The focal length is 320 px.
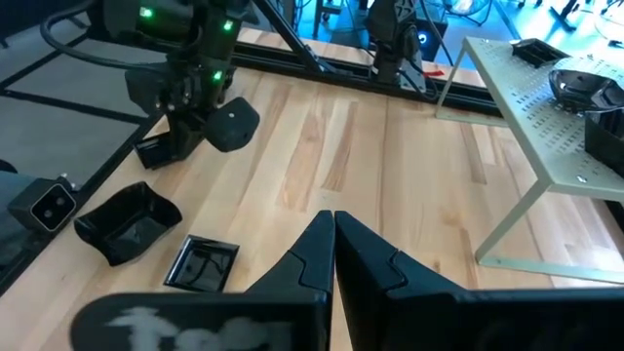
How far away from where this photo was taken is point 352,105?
23.80 inches

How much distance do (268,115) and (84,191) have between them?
295 mm

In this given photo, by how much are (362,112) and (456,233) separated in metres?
0.277

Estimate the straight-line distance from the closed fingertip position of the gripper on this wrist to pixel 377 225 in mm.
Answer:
322

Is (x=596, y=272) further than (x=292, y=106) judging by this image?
No

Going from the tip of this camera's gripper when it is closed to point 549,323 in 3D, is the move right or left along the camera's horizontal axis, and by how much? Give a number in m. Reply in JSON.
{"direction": "right", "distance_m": 0.017}

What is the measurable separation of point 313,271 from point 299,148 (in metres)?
0.447

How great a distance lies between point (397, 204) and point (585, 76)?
0.277 metres

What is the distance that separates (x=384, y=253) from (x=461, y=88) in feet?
2.226

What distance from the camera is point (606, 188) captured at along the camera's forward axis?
28.2cm

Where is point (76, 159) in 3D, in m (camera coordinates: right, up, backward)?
(-1.147, 0.070, -1.539)

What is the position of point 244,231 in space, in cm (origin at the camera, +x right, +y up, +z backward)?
(-8.1, -7.1, -39.2)

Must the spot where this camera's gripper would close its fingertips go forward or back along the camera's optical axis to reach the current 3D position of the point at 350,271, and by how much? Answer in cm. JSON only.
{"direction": "back", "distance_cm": 2.7}

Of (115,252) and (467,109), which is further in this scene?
(467,109)

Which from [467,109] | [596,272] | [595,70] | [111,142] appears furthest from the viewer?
[111,142]

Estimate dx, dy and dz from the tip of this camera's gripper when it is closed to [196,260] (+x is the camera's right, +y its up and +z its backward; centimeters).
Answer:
(-13.7, -7.8, -24.2)

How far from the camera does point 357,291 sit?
7.7cm

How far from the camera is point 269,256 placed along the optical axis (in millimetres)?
372

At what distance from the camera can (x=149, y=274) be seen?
1.123ft

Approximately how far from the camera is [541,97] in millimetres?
386

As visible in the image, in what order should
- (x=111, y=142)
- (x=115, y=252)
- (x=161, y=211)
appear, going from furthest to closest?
(x=111, y=142)
(x=161, y=211)
(x=115, y=252)

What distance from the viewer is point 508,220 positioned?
0.338 metres

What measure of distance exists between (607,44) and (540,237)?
4.313 metres

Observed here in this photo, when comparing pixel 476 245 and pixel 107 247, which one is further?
pixel 476 245

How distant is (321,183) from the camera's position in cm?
46.0

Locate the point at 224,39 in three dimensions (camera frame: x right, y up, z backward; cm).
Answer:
(-9.5, 14.9, -35.0)

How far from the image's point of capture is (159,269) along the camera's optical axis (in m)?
0.348
